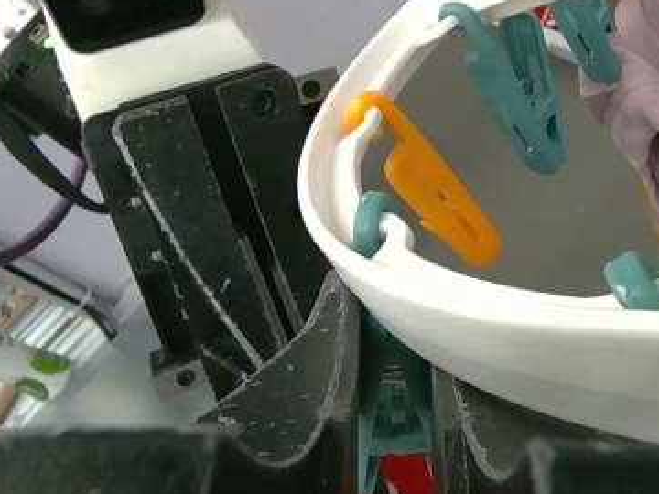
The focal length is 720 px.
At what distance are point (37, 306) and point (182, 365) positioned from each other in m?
0.825

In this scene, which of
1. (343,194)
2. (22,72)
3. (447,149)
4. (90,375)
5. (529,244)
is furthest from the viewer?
(90,375)

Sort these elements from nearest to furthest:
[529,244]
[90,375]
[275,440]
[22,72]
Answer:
[275,440], [22,72], [529,244], [90,375]

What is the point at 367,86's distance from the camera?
180 mm

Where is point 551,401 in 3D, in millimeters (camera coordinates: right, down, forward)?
(30, 21, 97)

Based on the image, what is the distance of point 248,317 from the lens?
7.65 inches

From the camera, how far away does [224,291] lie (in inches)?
7.70

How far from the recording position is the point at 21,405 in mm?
994

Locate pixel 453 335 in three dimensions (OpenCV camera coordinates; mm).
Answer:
(18, 13, 102)

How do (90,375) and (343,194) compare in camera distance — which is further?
(90,375)

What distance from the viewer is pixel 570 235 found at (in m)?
0.654

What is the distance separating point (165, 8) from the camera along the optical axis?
207mm

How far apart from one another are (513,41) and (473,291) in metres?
0.109

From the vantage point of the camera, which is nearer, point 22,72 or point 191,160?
point 191,160

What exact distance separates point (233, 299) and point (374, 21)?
2.781ft

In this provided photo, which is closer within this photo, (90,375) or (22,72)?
(22,72)

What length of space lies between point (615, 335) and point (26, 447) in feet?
0.223

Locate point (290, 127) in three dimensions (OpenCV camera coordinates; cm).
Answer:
(-1.1, -3.4, 20.6)

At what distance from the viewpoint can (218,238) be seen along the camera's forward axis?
198 mm

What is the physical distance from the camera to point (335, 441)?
0.082 meters

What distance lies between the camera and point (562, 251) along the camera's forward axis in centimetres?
65.0

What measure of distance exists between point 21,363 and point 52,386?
0.053 metres

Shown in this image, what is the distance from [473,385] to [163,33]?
0.508 feet
